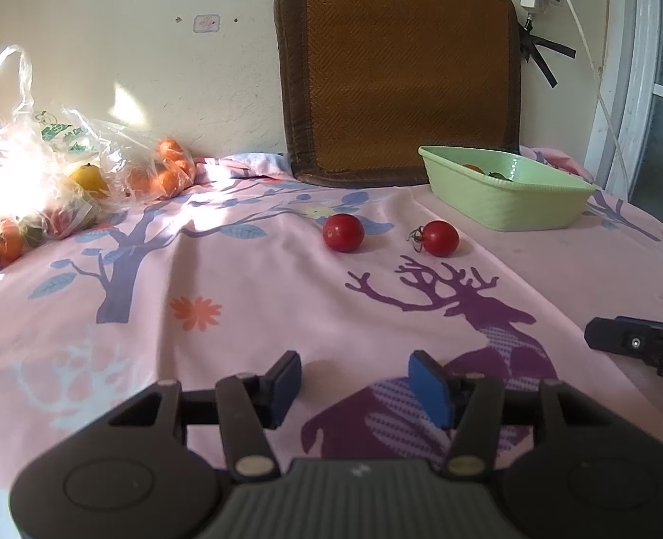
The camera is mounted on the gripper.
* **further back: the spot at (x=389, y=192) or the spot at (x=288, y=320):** spot at (x=389, y=192)
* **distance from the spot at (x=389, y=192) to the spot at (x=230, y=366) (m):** 0.291
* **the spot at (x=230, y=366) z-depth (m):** 0.163
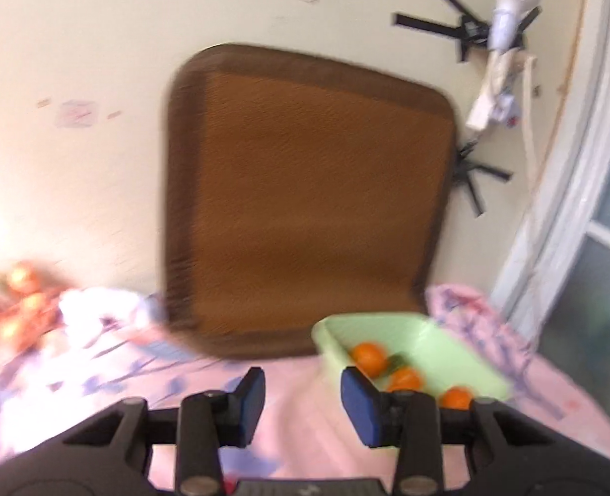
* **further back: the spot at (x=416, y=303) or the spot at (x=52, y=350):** spot at (x=416, y=303)
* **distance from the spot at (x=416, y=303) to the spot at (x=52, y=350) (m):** 0.478
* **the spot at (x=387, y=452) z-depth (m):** 0.272
